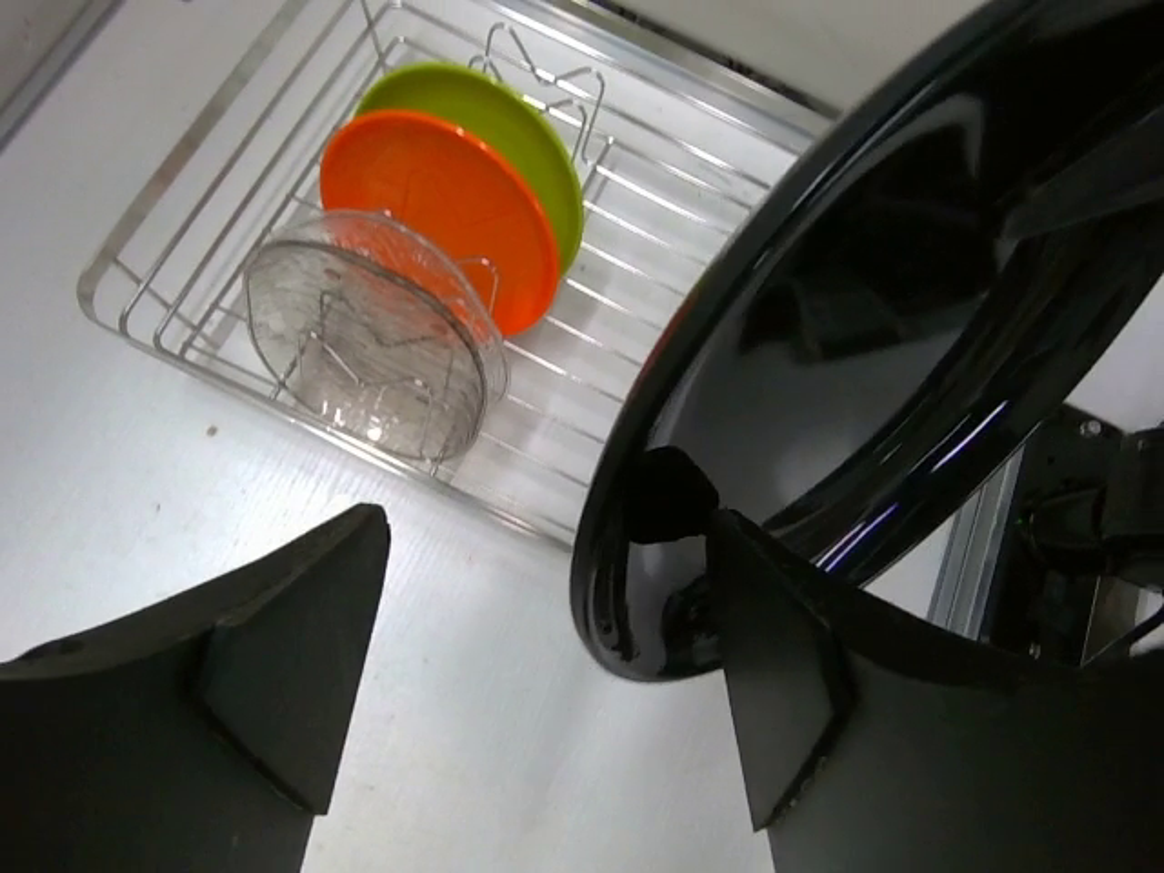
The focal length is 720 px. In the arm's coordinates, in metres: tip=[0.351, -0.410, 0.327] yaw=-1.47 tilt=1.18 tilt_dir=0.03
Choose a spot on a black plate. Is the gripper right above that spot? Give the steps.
Black plate: at (948, 262)
Where the gripper would land: (542, 523)
Gap right in the picture ≈ 0.078 m
Gap up in the picture ≈ 0.050 m
Picture right, in the arm's axes = (cos(yaw), sin(yaw)) = (cos(-1.47), sin(-1.47)) = (0.101, -0.995)
Picture up, in the arm's axes = (-sin(yaw), cos(yaw)) = (0.995, 0.101)
Move = gap right × picture right + gap up × picture up = 0.078 × (0.101, -0.995) + 0.050 × (0.995, 0.101) = (0.058, -0.073) m
New position = tip + move = (0.351, -0.410) + (0.058, -0.073) = (0.409, -0.483) m
Distance to move = √(0.058² + (-0.073)²) = 0.093 m
Lined up (within 0.02 m)? 0.093 ≥ 0.02, so no
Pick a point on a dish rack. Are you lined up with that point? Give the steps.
Dish rack: at (664, 195)
Where the gripper would land: (542, 523)
Gap right in the picture ≈ 0.124 m
Gap up in the picture ≈ 0.303 m
Picture right, in the arm's axes = (cos(yaw), sin(yaw)) = (cos(-1.47), sin(-1.47)) = (0.101, -0.995)
Picture up, in the arm's axes = (-sin(yaw), cos(yaw)) = (0.995, 0.101)
Move = gap right × picture right + gap up × picture up = 0.124 × (0.101, -0.995) + 0.303 × (0.995, 0.101) = (0.314, -0.093) m
New position = tip + move = (0.351, -0.410) + (0.314, -0.093) = (0.665, -0.503) m
Distance to move = √(0.314² + (-0.093)²) = 0.327 m
Lined up (within 0.02 m)? 0.327 ≥ 0.02, so no
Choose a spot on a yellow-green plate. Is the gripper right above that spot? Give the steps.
Yellow-green plate: at (450, 91)
Where the gripper would land: (542, 523)
Gap right in the picture ≈ -0.033 m
Gap up in the picture ≈ 0.262 m
Picture right, in the arm's axes = (cos(yaw), sin(yaw)) = (cos(-1.47), sin(-1.47)) = (0.101, -0.995)
Picture up, in the arm's axes = (-sin(yaw), cos(yaw)) = (0.995, 0.101)
Move = gap right × picture right + gap up × picture up = -0.033 × (0.101, -0.995) + 0.262 × (0.995, 0.101) = (0.257, 0.059) m
New position = tip + move = (0.351, -0.410) + (0.257, 0.059) = (0.608, -0.351) m
Distance to move = √(0.257² + 0.059²) = 0.264 m
Lined up (within 0.02 m)? 0.264 ≥ 0.02, so no
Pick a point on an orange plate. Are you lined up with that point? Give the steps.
Orange plate: at (410, 164)
Where the gripper would land: (542, 523)
Gap right in the picture ≈ -0.052 m
Gap up in the picture ≈ 0.227 m
Picture right, in the arm's axes = (cos(yaw), sin(yaw)) = (cos(-1.47), sin(-1.47)) = (0.101, -0.995)
Picture up, in the arm's axes = (-sin(yaw), cos(yaw)) = (0.995, 0.101)
Move = gap right × picture right + gap up × picture up = -0.052 × (0.101, -0.995) + 0.227 × (0.995, 0.101) = (0.221, 0.075) m
New position = tip + move = (0.351, -0.410) + (0.221, 0.075) = (0.572, -0.335) m
Distance to move = √(0.221² + 0.075²) = 0.233 m
Lined up (within 0.02 m)? 0.233 ≥ 0.02, so no
